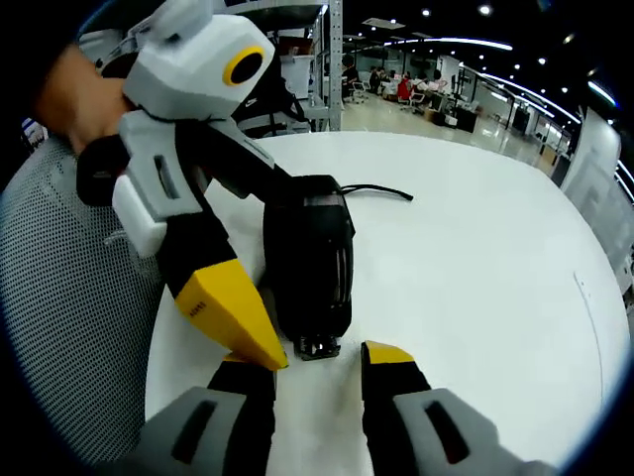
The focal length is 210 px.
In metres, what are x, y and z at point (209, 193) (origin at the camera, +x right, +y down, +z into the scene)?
(-0.155, -0.071, 0.258)

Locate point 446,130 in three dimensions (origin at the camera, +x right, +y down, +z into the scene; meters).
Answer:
(2.343, -2.130, 2.951)

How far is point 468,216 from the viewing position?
0.223 m

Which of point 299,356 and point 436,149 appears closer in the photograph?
point 299,356

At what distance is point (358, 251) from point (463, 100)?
5111 mm

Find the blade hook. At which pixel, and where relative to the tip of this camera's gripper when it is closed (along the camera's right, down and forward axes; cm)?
(317, 346), offset (-0.6, 0.1, -0.8)

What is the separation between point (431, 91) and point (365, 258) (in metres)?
4.895

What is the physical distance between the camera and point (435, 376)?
109 mm

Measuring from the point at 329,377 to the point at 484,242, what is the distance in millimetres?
223

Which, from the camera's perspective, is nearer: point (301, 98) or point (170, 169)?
point (170, 169)

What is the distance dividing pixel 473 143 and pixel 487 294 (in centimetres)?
398.3

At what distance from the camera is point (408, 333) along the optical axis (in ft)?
0.438

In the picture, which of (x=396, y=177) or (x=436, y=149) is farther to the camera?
(x=436, y=149)

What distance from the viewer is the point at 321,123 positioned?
82.7 centimetres

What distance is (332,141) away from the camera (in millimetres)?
371

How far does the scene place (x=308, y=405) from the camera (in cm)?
10.3

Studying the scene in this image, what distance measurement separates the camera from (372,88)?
4.119 m

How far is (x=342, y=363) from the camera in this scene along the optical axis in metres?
0.122
